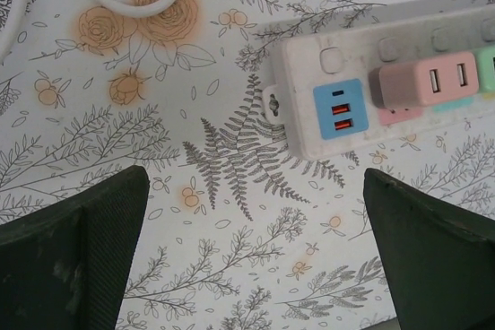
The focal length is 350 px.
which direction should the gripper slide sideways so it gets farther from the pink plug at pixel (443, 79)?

Left.

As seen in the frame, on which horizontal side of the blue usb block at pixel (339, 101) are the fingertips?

Left.

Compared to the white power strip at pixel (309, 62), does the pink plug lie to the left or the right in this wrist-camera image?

Right.

